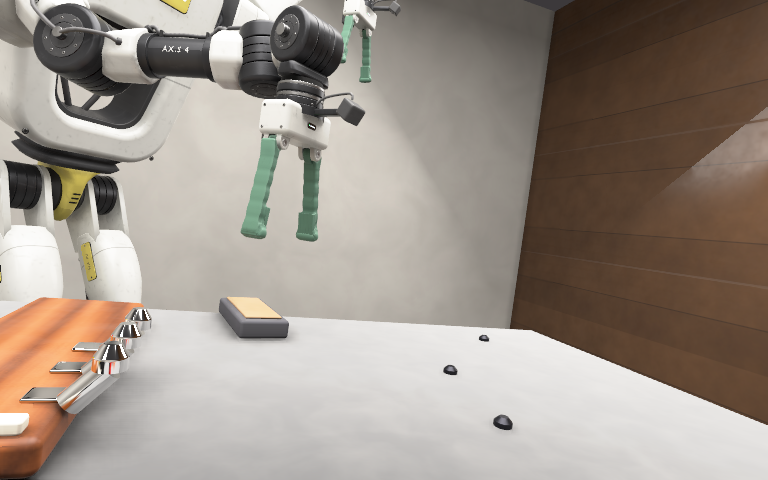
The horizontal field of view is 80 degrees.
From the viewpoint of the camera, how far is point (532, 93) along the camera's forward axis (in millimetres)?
2816

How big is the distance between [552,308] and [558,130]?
103.7 cm

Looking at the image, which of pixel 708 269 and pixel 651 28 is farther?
pixel 651 28

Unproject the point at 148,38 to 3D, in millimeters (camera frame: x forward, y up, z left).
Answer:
(643, 285, 333)

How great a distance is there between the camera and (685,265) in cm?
186.1

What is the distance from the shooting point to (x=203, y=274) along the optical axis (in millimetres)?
2244

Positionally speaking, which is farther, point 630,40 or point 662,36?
point 630,40

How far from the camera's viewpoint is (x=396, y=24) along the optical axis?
8.160 feet

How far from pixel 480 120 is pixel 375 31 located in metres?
0.787

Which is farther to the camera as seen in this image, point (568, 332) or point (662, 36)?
point (568, 332)

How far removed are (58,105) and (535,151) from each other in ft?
8.253

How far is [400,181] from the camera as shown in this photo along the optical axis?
2561 millimetres

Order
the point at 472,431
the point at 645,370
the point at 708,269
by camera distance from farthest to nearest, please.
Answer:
the point at 645,370, the point at 708,269, the point at 472,431

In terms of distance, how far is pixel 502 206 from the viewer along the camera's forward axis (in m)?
2.801

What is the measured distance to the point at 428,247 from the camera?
2650mm

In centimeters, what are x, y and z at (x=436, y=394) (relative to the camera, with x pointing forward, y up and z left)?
(43.8, -14.9, -5.0)

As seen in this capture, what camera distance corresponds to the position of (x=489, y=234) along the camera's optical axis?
2784 millimetres

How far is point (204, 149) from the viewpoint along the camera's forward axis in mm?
2205

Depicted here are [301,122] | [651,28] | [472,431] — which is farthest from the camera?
[651,28]

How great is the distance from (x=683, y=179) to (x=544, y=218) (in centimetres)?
85.3

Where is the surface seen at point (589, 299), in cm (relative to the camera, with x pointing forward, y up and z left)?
(230.8, -30.2, -104.3)

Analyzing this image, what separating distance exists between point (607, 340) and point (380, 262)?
1.206m

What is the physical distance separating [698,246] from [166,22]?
1990 millimetres
